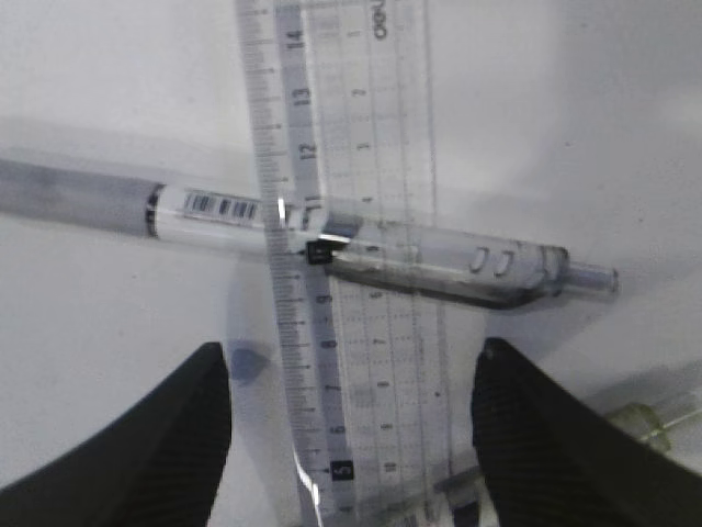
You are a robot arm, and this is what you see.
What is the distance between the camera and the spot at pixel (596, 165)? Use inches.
The spot at pixel (596, 165) is at a depth of 4.4 in.
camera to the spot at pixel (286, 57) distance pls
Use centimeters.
The distance between the lens and the spot at pixel (286, 57) is 10.9 cm.
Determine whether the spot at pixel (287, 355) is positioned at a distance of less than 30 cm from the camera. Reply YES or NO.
YES.
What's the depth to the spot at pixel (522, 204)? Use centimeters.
Seen from the camera, the spot at pixel (522, 204) lies at a depth of 11.4 cm.
